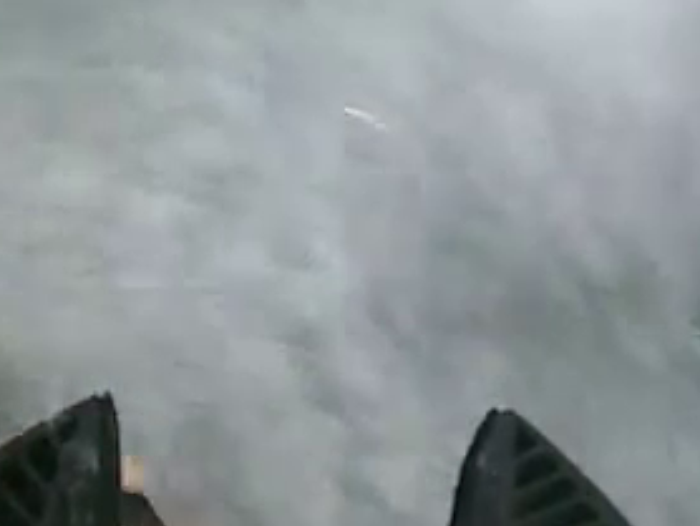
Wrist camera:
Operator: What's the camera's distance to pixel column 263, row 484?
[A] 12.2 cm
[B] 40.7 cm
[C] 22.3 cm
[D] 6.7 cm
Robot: C
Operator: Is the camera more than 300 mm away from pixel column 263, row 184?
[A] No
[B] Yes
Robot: A
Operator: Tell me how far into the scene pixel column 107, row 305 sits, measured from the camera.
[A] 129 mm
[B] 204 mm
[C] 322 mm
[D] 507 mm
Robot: B
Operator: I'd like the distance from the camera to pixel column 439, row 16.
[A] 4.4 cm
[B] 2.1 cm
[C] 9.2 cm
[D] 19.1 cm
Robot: D
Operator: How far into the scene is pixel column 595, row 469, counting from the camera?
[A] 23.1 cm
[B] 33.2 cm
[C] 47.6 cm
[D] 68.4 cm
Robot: A
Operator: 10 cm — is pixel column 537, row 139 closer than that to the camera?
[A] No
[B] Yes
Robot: A
